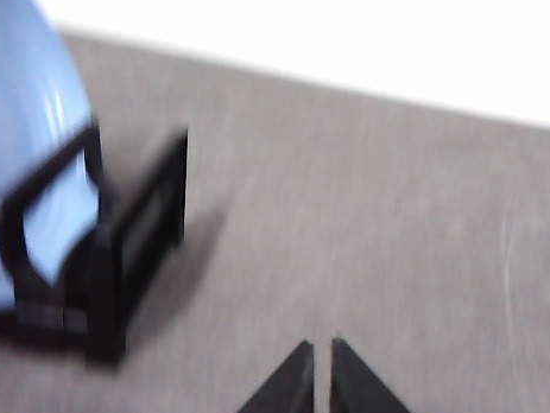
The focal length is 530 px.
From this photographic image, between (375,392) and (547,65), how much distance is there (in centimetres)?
69.9

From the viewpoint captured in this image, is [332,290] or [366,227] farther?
[366,227]

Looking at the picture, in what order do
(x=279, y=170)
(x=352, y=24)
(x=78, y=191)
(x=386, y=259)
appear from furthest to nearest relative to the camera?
(x=352, y=24) → (x=279, y=170) → (x=386, y=259) → (x=78, y=191)

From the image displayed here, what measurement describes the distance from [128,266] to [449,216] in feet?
0.93

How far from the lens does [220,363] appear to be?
0.28 m

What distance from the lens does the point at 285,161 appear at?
1.628 feet

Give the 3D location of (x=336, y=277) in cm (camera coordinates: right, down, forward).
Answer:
(4.2, 4.8, 35.9)

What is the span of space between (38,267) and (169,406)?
9.8cm

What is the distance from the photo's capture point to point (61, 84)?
0.36m

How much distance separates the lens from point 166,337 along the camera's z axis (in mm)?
296

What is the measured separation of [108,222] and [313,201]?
223 mm

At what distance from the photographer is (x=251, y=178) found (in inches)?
18.10

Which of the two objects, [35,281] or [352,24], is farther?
[352,24]

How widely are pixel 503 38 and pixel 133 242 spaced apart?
0.56 meters

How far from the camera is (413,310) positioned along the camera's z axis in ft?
1.11

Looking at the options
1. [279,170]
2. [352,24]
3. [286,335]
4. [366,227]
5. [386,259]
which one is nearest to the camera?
[286,335]

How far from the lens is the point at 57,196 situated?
32.3 centimetres

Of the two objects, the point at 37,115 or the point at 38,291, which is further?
the point at 37,115

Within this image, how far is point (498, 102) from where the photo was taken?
0.70 meters

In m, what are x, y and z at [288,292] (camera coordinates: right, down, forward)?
(0.008, 0.055, 0.339)

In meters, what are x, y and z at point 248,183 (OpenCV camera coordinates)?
(-0.022, -0.019, 0.451)

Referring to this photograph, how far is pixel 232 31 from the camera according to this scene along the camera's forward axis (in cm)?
70.6

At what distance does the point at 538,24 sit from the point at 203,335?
58.3 centimetres
